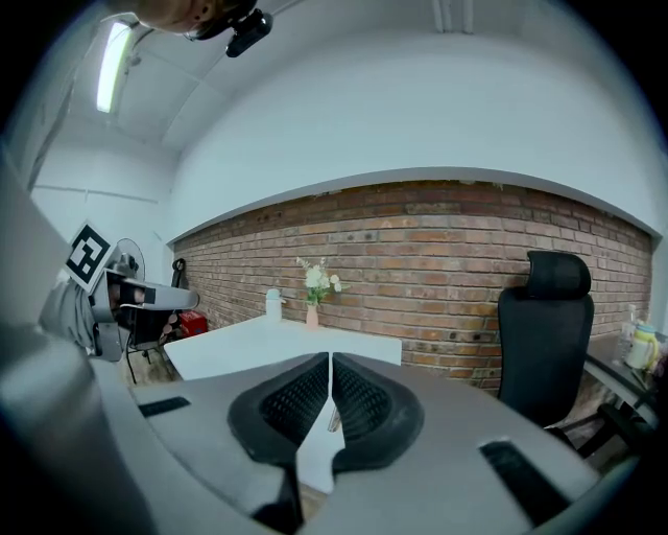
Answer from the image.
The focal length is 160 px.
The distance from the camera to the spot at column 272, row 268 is 91 centimeters.
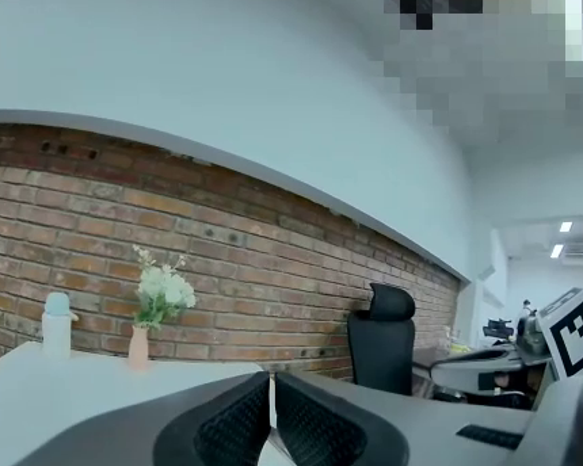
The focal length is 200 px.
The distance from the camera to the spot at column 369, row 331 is 81 centimeters.
